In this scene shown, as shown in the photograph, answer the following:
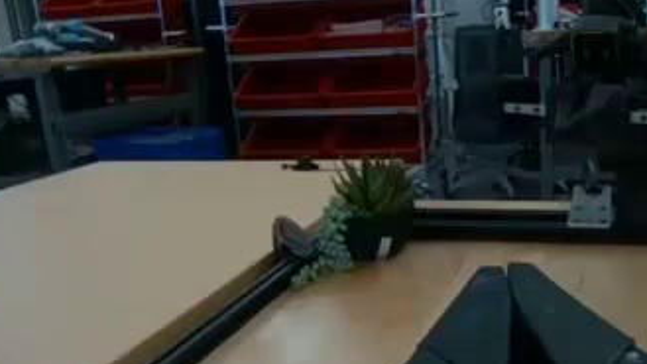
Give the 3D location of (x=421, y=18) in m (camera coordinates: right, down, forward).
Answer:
(0.525, -0.865, 3.344)

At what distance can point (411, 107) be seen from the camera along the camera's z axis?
3.29 m

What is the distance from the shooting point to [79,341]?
579mm

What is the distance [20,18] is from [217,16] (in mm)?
2694

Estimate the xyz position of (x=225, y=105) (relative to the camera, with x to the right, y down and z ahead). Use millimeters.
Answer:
(-544, -444, 3871)

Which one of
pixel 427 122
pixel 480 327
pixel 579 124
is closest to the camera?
pixel 480 327

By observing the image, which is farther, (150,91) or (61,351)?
(150,91)

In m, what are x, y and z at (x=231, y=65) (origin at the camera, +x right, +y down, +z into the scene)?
(-0.487, -0.641, 3.684)

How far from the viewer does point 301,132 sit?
3.60 m

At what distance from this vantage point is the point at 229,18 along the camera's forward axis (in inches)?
144.92

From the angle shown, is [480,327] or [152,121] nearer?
[480,327]

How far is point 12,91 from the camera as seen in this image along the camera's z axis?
11.831ft

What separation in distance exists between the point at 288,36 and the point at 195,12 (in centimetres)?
83.8

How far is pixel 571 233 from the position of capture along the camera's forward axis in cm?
69.6

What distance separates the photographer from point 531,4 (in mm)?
2502

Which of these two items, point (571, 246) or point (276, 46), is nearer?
point (571, 246)

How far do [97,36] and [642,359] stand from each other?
4.14 m

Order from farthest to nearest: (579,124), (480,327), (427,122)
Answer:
(427,122) > (579,124) > (480,327)

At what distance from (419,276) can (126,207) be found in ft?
1.76

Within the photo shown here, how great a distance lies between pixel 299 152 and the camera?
3.57 metres

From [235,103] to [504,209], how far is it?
300.0 centimetres

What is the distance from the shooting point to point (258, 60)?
3604 millimetres

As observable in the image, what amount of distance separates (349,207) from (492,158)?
9.511 ft
